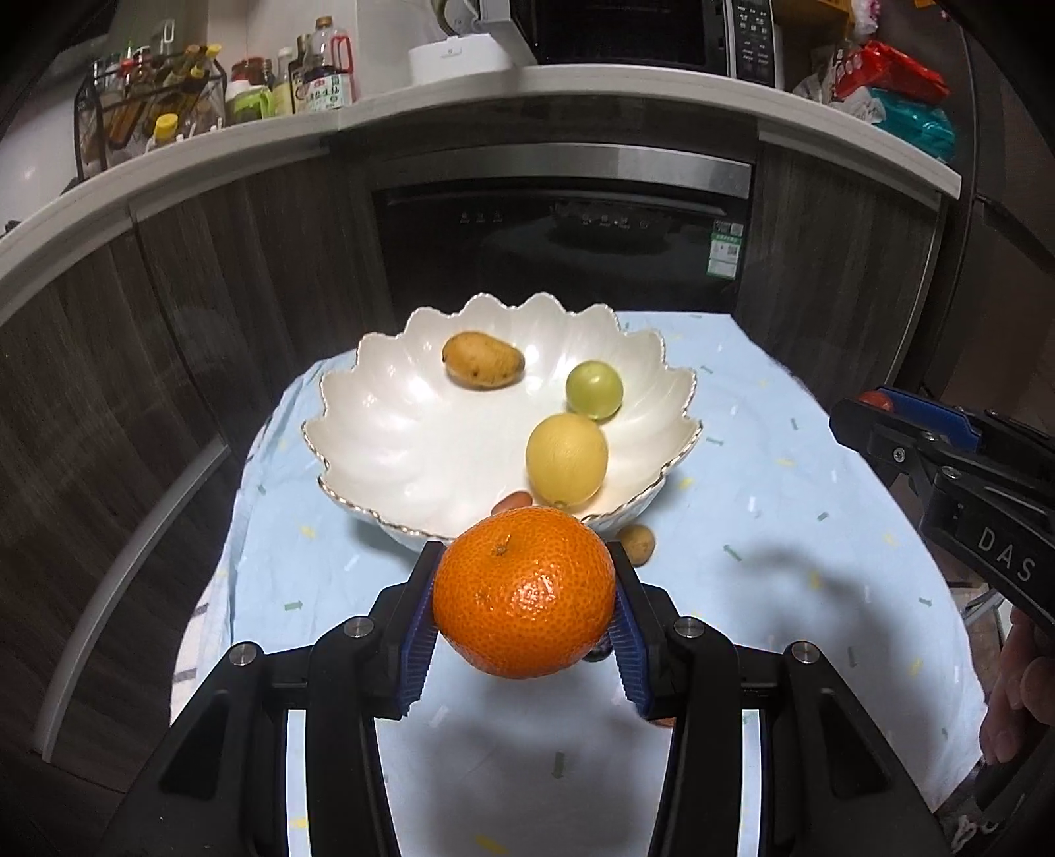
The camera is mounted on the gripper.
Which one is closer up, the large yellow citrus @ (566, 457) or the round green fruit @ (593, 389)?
The large yellow citrus.
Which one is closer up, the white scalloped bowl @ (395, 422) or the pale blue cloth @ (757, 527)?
The pale blue cloth.
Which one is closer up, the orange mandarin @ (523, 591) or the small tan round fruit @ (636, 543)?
The orange mandarin.
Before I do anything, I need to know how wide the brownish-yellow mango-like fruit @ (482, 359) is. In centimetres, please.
7.4 centimeters.
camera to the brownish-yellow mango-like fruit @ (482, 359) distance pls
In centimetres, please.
35.0 centimeters.
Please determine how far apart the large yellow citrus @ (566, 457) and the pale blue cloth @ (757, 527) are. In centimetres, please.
15.0 centimeters.
